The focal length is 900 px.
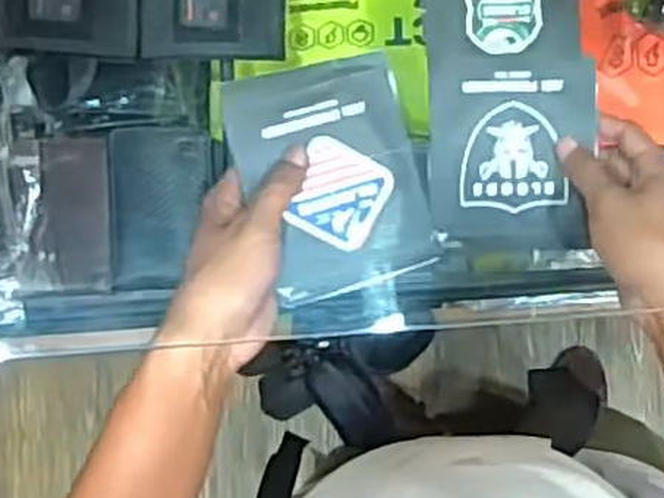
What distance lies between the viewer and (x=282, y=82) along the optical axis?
0.573m

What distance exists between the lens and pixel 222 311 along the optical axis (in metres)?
0.527

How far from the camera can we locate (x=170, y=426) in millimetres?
515

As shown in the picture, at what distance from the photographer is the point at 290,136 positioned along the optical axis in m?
0.574

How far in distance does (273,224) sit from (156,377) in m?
0.107

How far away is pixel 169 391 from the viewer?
51.6 cm

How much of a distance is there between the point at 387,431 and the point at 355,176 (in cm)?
43.8

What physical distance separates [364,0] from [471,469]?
1.379 ft

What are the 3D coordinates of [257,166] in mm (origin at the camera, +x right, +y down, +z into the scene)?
(-44, -51, 572)

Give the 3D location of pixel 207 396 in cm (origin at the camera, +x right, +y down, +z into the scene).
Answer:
(-6.8, 8.4, 53.0)

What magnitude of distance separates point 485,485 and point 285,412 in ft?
1.819

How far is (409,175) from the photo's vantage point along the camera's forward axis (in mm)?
591

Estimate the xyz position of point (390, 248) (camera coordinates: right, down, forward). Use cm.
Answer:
(4.0, 0.0, 59.5)

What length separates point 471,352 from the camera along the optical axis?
1.463 metres

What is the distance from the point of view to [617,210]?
1.711 feet

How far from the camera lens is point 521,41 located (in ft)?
2.041
